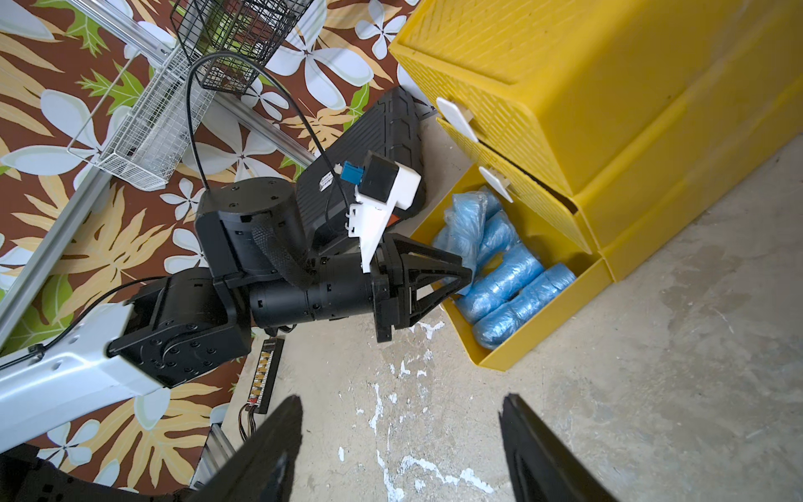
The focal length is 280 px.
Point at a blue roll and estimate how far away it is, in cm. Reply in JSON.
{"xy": [497, 326], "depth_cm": 28.1}
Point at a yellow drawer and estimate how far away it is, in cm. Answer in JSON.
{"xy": [564, 74], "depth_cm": 11.3}
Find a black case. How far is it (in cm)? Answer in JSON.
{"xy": [383, 133], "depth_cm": 51.7}
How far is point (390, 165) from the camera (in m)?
0.225
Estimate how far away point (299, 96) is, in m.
0.687
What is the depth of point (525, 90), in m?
0.120
